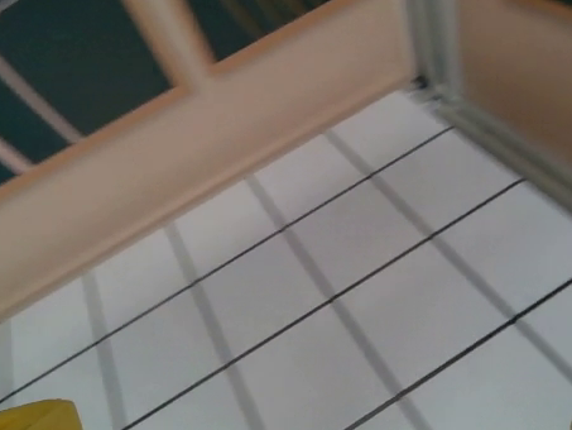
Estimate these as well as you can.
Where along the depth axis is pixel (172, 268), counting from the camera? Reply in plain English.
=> Around 19.6 in.
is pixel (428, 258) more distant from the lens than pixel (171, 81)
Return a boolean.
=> False
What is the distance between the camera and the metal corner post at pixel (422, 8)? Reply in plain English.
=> Estimated at 20.9 in.
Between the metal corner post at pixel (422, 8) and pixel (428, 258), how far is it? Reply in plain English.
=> 11.3 in or so.
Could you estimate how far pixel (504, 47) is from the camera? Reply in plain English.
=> It's 18.6 in away.
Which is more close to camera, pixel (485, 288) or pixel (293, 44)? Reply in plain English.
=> Looks like pixel (485, 288).
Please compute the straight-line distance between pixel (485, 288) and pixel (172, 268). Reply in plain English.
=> Around 11.5 in.
